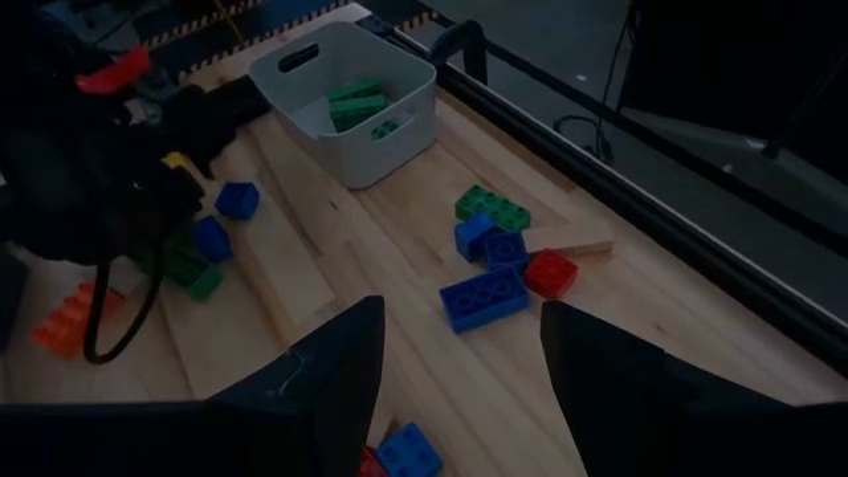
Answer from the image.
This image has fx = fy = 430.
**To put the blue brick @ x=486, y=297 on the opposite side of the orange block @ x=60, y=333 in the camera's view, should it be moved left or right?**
left

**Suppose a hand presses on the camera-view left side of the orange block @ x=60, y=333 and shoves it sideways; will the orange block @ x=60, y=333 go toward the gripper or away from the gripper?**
toward the gripper

